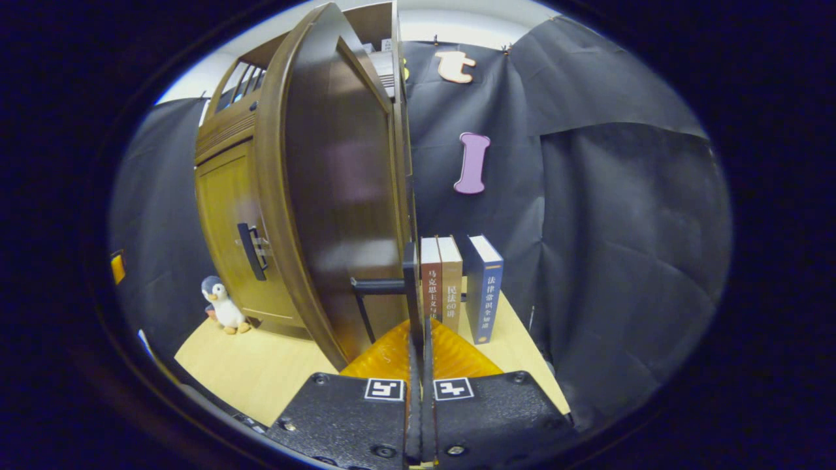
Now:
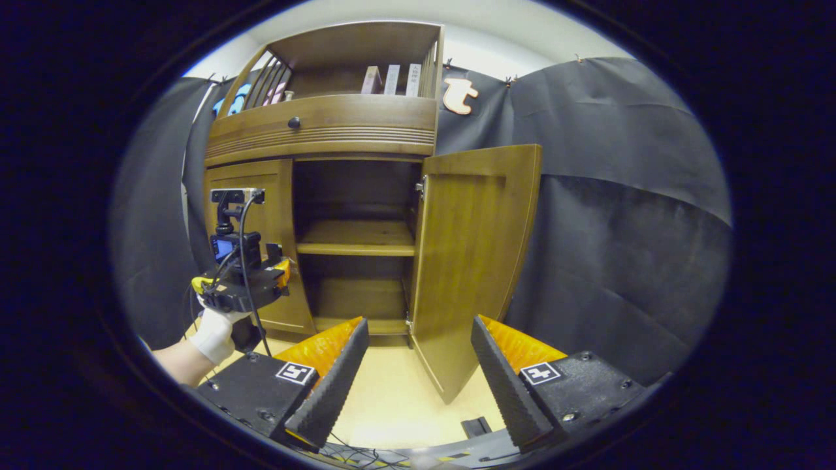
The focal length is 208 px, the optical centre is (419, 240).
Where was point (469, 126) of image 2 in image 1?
[474, 93]
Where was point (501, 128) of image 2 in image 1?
[511, 92]
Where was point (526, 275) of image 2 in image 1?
[568, 255]
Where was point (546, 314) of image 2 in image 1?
[593, 301]
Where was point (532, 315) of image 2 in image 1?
[578, 304]
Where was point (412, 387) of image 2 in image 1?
hidden
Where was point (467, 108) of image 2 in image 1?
[468, 77]
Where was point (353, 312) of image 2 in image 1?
hidden
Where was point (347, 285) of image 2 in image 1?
hidden
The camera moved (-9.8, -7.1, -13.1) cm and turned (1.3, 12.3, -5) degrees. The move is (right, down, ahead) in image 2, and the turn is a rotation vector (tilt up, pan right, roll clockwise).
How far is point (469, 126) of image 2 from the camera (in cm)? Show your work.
In image 1: (474, 93)
Lens distortion: too large to triangulate
Estimated depth ≈ 90.6 cm
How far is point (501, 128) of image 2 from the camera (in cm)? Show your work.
In image 1: (511, 92)
Lens distortion: too large to triangulate
Estimated depth ≈ 93.5 cm
